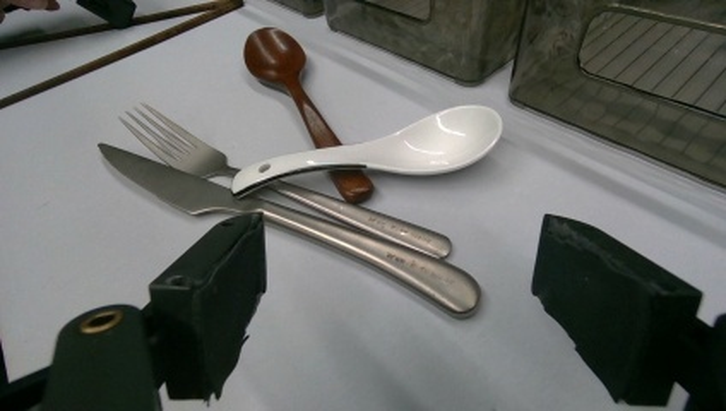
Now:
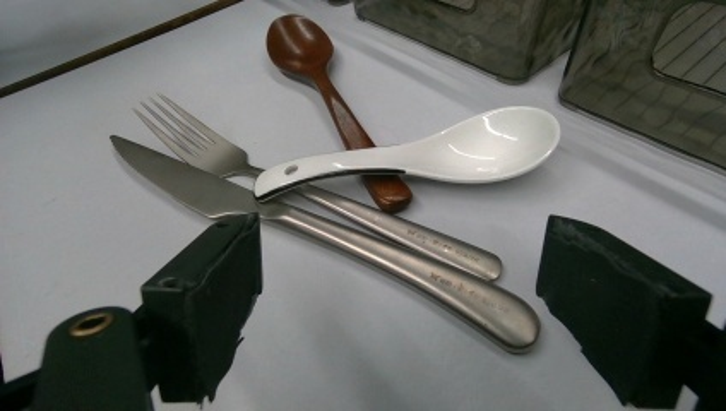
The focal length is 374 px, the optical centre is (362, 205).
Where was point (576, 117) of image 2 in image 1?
[523, 113]
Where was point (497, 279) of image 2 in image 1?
[447, 257]
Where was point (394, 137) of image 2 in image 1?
[359, 136]
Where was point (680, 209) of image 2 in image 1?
[608, 191]
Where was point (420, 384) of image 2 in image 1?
[375, 347]
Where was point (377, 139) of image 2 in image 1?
[343, 138]
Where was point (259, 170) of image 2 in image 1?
[236, 170]
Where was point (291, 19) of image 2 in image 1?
[267, 32]
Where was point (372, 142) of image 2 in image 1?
[339, 141]
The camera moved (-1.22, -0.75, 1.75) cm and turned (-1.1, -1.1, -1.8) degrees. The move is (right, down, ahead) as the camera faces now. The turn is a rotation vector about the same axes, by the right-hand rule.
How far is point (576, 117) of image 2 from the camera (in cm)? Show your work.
Same point in image 1: (523, 113)
Lens distortion: small
With the camera's turn undone = (523, 113) rotated by (1.1, 1.1, 1.8) degrees = (535, 110)
Parallax in x = 535 - 576 = -41 px
Pixels from centre = 535 - 362 = 173 px
Depth = (focal length * move right - pixels from centre * move ahead) / parallax = (374 * (-1.22) - 173 * 1.75) / (-41) = (-456.28 - 302.75) / (-41) = -759.03 / (-41) = 18.5 cm
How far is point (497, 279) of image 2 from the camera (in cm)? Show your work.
Same point in image 1: (447, 257)
Lens distortion: small
With the camera's turn undone = (447, 257) rotated by (1.1, 1.1, 1.8) degrees = (453, 253)
Parallax in x = 453 - 497 = -44 px
Pixels from centre = 453 - 362 = 91 px
Depth = (focal length * move right - pixels from centre * move ahead) / parallax = (374 * (-1.22) - 91 * 1.75) / (-44) = (-456.28 - 159.25) / (-44) = -615.53 / (-44) = 14.0 cm
